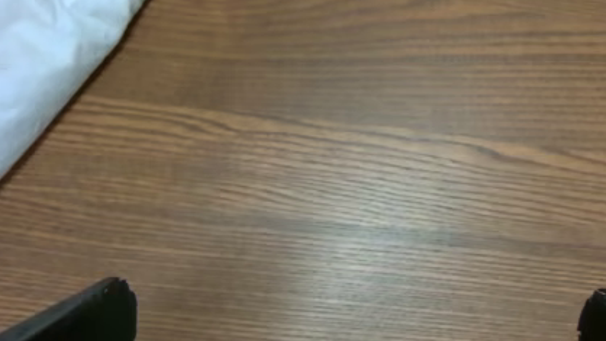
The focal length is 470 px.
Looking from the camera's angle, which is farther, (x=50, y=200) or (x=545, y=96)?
(x=545, y=96)

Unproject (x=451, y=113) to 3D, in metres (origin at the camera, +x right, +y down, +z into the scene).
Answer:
(0.114, -0.043, 0.347)

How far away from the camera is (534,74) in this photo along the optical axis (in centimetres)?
35.7

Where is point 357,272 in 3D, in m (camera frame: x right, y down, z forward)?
(0.037, 0.068, 0.318)

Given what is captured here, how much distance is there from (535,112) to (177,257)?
0.282 m

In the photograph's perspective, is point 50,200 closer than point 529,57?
Yes

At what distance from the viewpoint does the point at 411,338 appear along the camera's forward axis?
309mm

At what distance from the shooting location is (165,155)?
33.3cm

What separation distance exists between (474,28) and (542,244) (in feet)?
0.584

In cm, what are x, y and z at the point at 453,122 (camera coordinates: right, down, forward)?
(11.4, -3.6, 34.5)

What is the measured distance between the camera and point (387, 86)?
35.0 centimetres

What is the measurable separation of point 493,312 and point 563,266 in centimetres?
6.4

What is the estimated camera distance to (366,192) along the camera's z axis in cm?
33.1

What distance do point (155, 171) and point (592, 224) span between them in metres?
0.316

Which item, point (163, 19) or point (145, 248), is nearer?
point (145, 248)

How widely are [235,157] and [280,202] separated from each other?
4.4cm

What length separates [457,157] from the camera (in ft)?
1.112

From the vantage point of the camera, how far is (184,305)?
31.1 centimetres

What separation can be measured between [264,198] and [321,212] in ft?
0.130

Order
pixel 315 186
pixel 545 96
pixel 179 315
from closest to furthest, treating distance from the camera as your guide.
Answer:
pixel 179 315 < pixel 315 186 < pixel 545 96

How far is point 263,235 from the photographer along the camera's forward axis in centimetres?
32.2

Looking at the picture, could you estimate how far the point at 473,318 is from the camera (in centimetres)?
31.3

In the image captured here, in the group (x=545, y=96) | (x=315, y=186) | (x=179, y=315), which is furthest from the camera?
(x=545, y=96)
